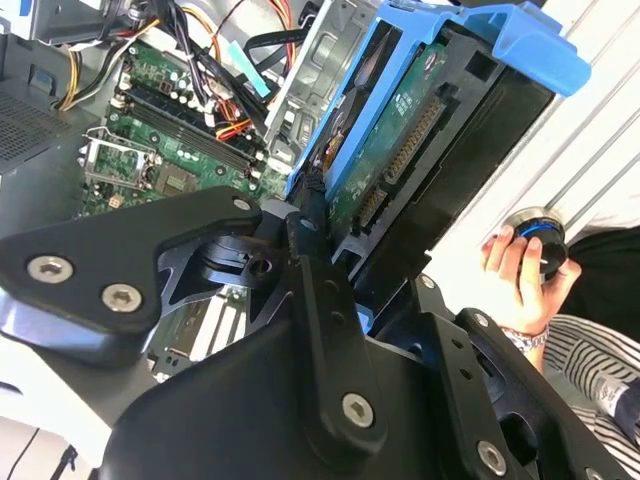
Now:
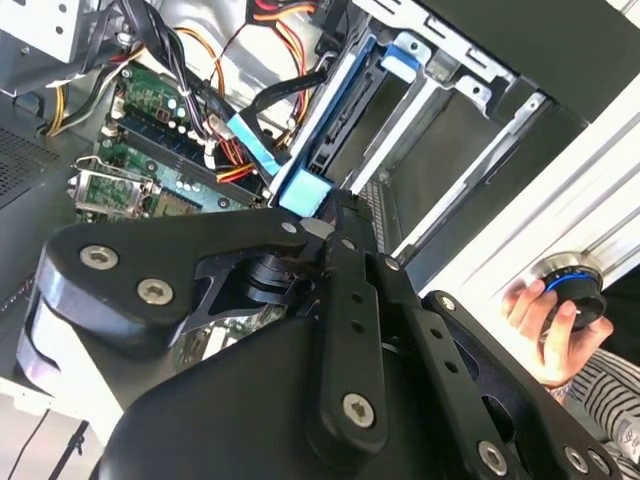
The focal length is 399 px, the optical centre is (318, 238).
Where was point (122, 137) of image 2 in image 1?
[128, 109]
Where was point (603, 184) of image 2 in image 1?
[556, 141]
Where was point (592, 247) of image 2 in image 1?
[553, 202]
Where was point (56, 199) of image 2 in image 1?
[67, 166]
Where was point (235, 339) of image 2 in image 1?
[232, 310]
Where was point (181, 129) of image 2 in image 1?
[182, 99]
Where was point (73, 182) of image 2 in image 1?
[83, 151]
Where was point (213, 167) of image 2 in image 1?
[213, 125]
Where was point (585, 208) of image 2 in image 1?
[543, 164]
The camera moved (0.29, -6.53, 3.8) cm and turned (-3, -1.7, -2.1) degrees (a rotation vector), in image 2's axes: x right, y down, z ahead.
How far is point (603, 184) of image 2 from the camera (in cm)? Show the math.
Same point in image 1: (556, 141)
Lens distortion: small
With the camera's turn undone = (556, 141) rotated by (3, 1.7, 2.1) degrees = (580, 126)
Parallax in y = 126 - 184 = -58 px
Pixels from centre = 126 - 238 = -112 px
Depth = (focal length · move down - pixels from centre · move ahead) / parallax = (399 · (-6.53) - (-112) · 3.8) / (-58) = (-2605.47 - (-425.6)) / (-58) = -2179.87 / (-58) = 37.6 cm
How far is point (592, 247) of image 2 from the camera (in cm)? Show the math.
Same point in image 1: (553, 202)
Lens distortion: small
With the camera's turn undone = (553, 202) rotated by (3, 1.7, 2.1) degrees = (572, 189)
Parallax in y = 189 - 247 = -58 px
Pixels from centre = 189 - 238 = -49 px
Depth = (focal length · move down - pixels from centre · move ahead) / parallax = (399 · (-6.53) - (-49) · 3.8) / (-58) = (-2605.47 - (-186.2)) / (-58) = -2419.27 / (-58) = 41.7 cm
